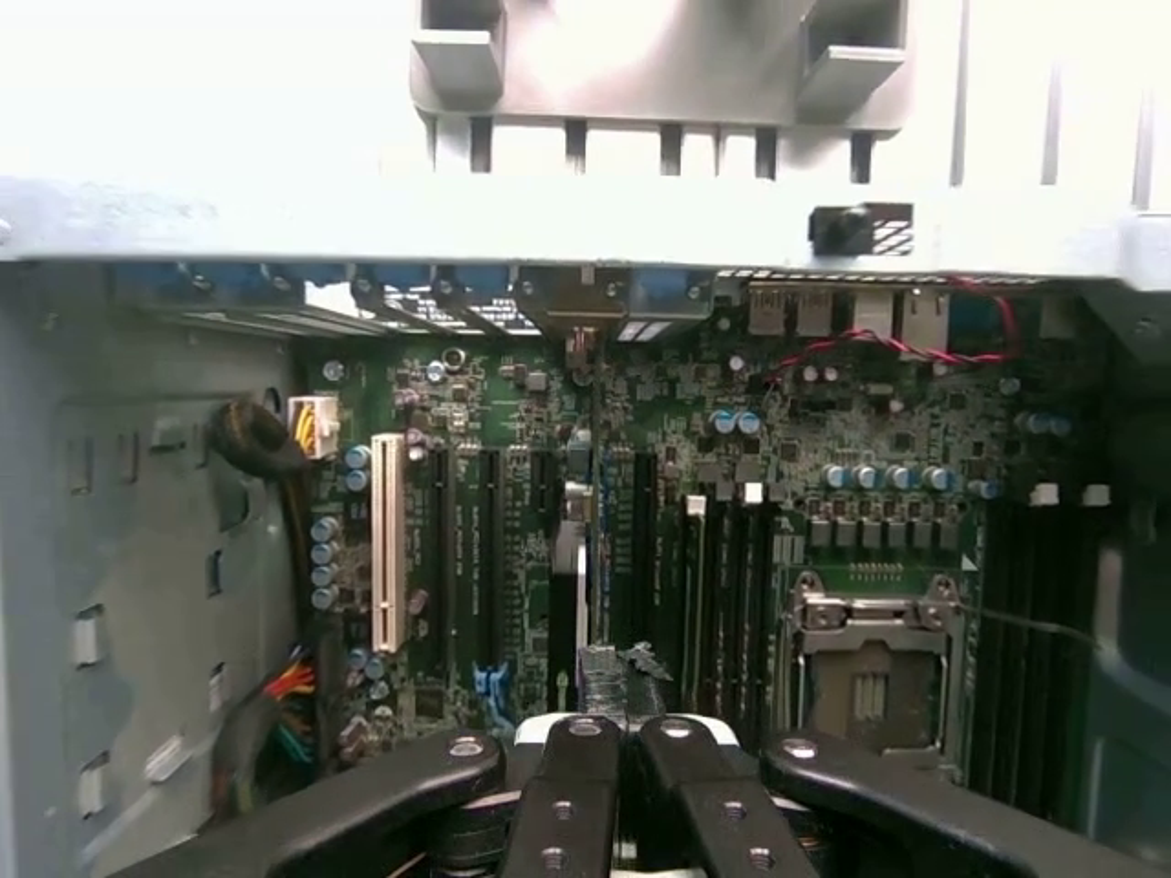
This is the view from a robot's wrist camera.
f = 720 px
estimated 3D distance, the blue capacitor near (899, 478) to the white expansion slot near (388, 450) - 20 cm
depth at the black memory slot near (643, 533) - 29 cm
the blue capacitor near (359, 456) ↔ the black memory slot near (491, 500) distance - 5 cm
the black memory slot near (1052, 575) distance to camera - 29 cm
